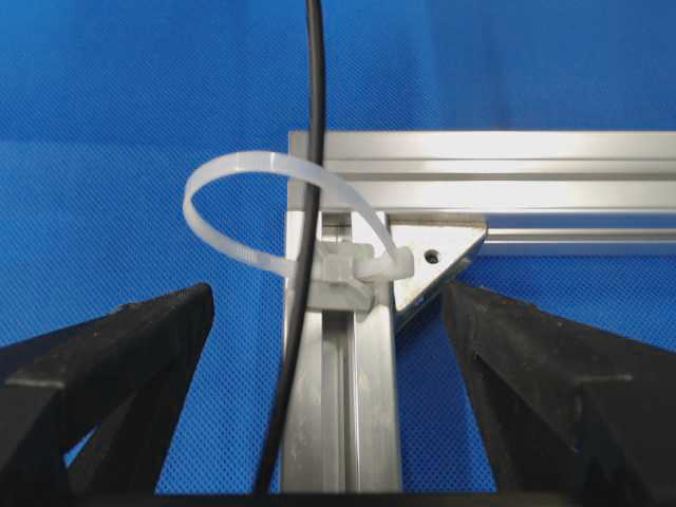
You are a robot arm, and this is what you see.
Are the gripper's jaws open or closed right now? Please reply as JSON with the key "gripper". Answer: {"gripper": "open"}
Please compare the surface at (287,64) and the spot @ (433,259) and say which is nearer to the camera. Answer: The spot @ (433,259).
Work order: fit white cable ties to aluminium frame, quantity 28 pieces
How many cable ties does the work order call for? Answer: 28 pieces
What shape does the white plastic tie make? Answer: A rounded open loop
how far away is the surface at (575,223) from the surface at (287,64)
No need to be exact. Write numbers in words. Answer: Five inches.
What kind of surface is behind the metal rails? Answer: Blue woven fabric
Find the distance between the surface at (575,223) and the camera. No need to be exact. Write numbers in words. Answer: Eight inches.
